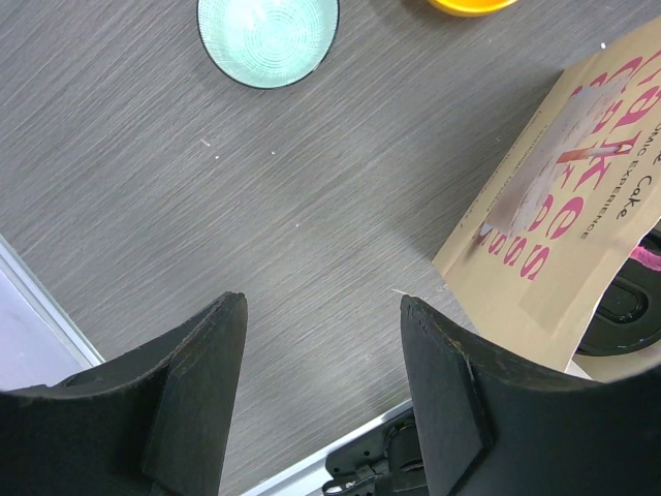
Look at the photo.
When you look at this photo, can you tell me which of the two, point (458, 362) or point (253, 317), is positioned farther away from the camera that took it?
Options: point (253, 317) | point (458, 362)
point (253, 317)
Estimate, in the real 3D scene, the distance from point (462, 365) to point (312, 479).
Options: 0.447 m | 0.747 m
0.447 m
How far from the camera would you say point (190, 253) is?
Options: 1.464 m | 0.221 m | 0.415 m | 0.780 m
0.415 m
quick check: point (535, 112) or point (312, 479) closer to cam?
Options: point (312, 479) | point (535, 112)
point (535, 112)
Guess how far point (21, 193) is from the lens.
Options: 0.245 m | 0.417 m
0.417 m
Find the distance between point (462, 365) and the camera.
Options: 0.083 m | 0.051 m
0.083 m
